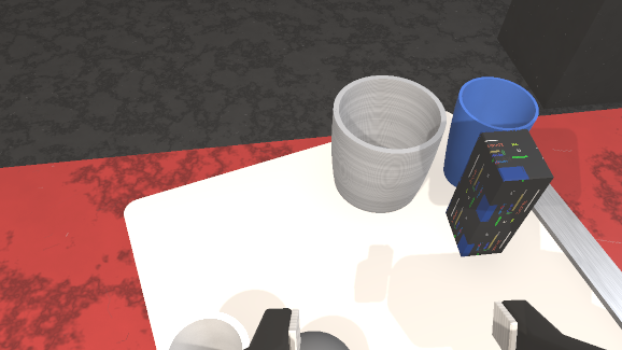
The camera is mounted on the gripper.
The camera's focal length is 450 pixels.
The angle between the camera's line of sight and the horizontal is 50°.
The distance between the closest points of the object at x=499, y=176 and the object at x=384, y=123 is 0.025 m.
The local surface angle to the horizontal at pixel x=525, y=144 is 0°.
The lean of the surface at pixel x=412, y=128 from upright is 3°.
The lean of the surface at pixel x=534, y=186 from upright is 0°.
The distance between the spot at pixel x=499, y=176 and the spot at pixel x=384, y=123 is 0.144 m.
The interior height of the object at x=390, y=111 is 0.075 m.
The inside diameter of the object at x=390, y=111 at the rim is 0.080 m.
